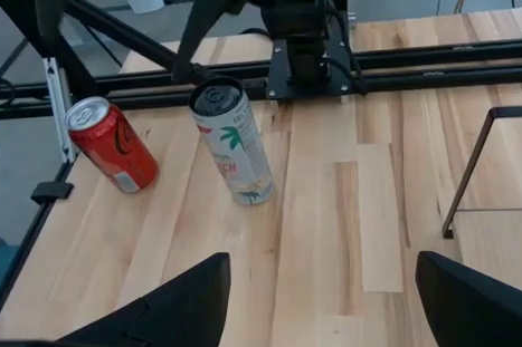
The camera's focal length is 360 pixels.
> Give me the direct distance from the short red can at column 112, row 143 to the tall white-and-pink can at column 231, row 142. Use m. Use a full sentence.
The short red can at column 112, row 143 and the tall white-and-pink can at column 231, row 142 are 0.172 m apart.
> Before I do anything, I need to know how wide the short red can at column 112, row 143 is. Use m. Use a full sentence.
Edge to edge, the short red can at column 112, row 143 spans 0.064 m.
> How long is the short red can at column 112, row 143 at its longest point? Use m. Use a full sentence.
Based on the photo, the length of the short red can at column 112, row 143 is estimated at 0.133 m.
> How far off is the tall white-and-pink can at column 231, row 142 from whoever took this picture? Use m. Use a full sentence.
Seen from the camera, the tall white-and-pink can at column 231, row 142 lies at a depth of 0.366 m.
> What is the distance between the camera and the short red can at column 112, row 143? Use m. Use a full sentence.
The scene depth at the short red can at column 112, row 143 is 0.435 m.
